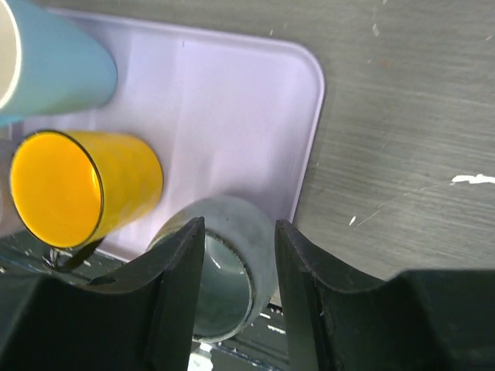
From this vantage point, how far off is the white-and-blue cup? Measure in centimeters.
Answer: 21 cm
In this wrist-cam shot, is the white-and-blue cup on the left or the right side of the fingers?
Answer: left
